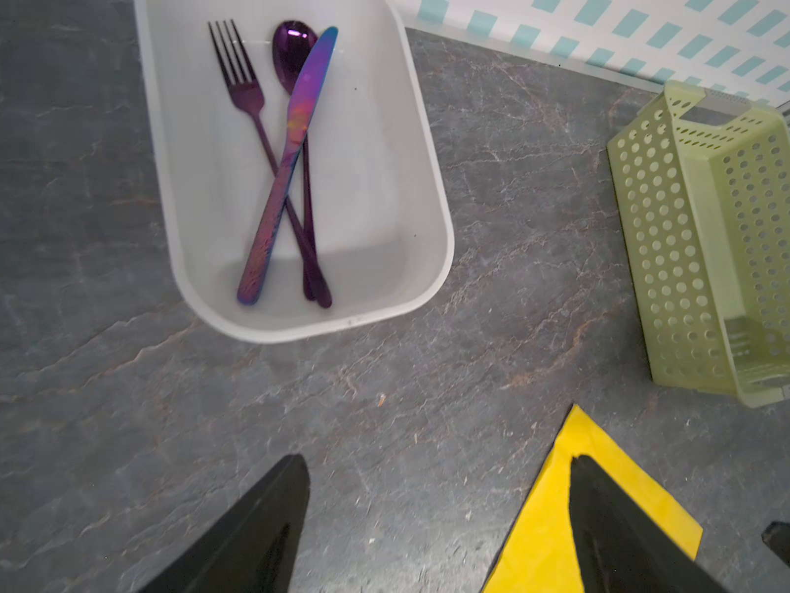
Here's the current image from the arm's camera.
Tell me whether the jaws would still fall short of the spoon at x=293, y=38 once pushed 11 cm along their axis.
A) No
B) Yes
B
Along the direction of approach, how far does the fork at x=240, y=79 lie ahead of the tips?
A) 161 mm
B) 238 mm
B
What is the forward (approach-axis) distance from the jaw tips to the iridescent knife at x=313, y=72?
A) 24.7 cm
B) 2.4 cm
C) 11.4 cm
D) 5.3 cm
A
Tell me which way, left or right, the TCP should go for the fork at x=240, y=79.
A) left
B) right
A
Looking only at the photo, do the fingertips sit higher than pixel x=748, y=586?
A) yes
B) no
A
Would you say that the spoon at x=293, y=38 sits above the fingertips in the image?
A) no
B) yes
B
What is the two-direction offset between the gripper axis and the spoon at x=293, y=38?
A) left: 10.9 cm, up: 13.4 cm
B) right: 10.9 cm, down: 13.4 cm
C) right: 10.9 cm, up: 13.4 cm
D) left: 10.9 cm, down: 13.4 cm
A
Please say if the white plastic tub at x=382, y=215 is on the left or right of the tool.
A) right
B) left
B
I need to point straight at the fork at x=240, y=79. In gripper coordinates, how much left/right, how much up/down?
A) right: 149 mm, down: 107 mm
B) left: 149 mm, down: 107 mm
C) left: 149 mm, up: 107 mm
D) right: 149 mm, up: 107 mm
C
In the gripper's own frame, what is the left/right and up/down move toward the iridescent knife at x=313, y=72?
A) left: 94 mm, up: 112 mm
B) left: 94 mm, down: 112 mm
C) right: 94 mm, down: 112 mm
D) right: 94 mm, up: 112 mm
A
